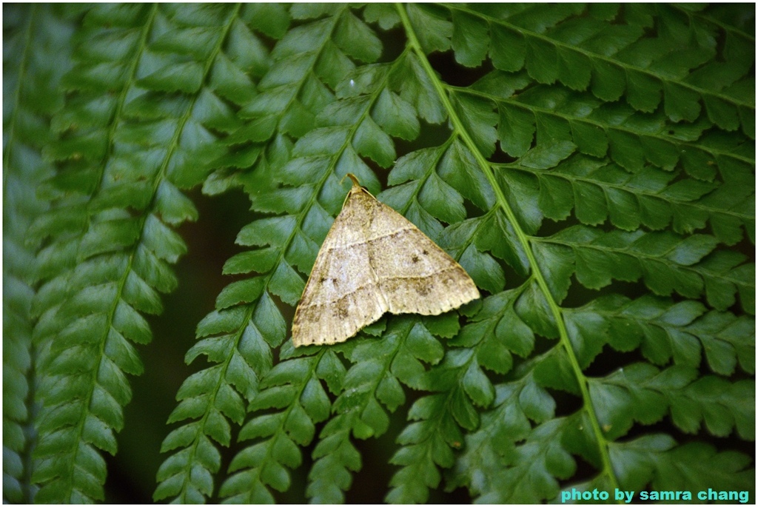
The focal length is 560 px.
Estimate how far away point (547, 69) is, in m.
0.091
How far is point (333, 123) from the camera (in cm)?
9.4
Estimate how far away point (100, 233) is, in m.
0.094
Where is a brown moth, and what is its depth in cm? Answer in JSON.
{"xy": [375, 274], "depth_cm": 9.4}
